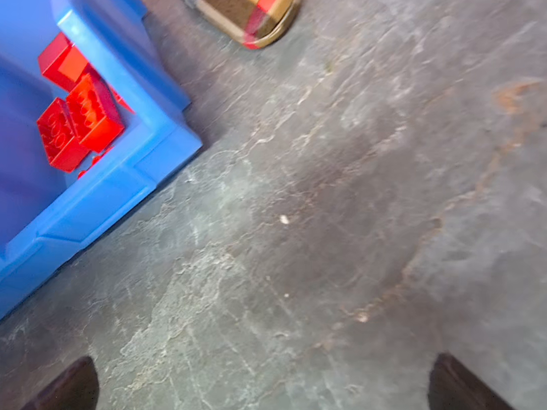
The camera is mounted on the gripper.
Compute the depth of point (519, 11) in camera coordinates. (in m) 0.179 m.
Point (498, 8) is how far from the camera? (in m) 0.184 m.
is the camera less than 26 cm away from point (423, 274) Yes.
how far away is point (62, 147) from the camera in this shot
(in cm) 28.0 cm.
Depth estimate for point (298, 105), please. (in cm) 22.0 cm.
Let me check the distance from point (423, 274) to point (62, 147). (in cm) 28.6 cm.
